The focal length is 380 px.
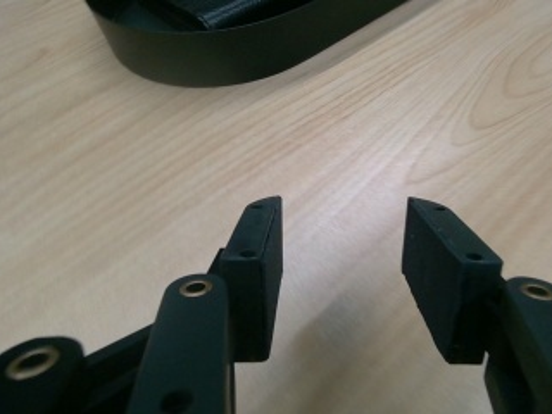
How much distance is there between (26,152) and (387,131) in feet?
0.563

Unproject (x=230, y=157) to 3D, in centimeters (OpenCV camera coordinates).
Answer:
(-2.0, -2.2, 17.1)

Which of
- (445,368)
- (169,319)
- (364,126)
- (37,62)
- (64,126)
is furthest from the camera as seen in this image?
(37,62)

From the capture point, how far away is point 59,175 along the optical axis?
0.583ft

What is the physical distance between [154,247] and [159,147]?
0.054 m

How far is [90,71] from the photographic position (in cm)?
22.3

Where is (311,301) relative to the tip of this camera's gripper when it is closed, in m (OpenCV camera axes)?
(-0.007, 0.025, 0.017)

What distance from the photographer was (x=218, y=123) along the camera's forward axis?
186 millimetres

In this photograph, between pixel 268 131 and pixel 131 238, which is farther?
pixel 268 131

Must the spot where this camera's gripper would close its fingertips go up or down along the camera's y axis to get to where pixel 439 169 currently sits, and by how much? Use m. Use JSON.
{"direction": "up", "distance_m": 0.023}

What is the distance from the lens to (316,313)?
0.126 meters

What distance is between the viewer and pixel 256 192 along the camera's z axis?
0.159m

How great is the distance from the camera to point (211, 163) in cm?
17.1

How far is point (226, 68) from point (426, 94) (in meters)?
0.101

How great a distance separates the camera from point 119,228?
156 mm

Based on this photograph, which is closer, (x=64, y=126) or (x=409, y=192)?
(x=409, y=192)

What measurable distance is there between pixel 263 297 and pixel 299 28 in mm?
158

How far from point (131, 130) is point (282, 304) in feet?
0.387

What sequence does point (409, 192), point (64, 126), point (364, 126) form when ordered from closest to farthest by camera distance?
1. point (409, 192)
2. point (364, 126)
3. point (64, 126)

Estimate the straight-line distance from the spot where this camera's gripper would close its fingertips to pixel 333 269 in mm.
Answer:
27

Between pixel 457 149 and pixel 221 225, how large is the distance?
0.107 m

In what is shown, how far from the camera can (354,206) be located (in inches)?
5.84

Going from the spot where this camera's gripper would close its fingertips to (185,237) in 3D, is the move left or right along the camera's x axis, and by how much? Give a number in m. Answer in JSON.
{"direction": "left", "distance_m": 0.055}

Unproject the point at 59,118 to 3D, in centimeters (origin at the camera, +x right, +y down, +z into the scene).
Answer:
(-11.0, -4.6, 20.1)

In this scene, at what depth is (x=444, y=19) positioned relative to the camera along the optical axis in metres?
0.215

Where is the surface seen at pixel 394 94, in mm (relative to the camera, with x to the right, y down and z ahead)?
(59, -57, 183)

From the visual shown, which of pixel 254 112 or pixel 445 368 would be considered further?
pixel 254 112
